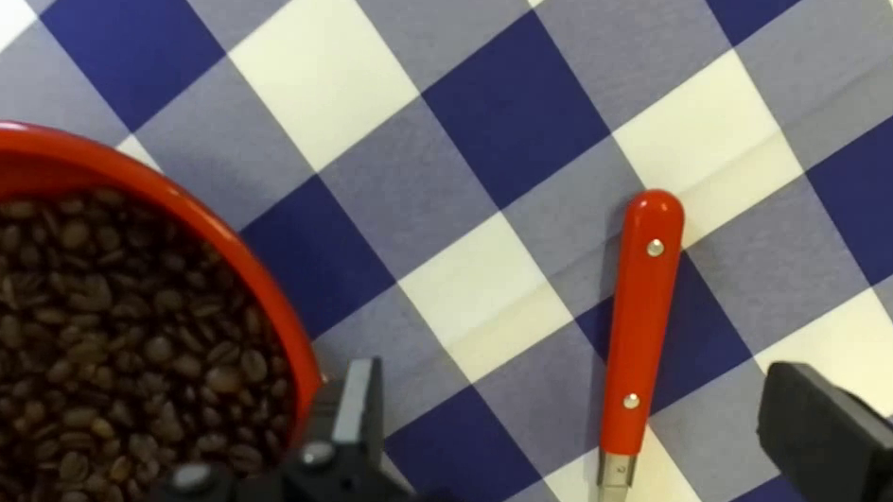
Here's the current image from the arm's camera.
(1) Where should a highlight box go to cover the red handle, right or left?
A: right
B: left
Solution: A: right
(2) If the red handle were slid straight up to the top edge of the photo, would it still be in the left half?
A: no
B: yes
Solution: A: no
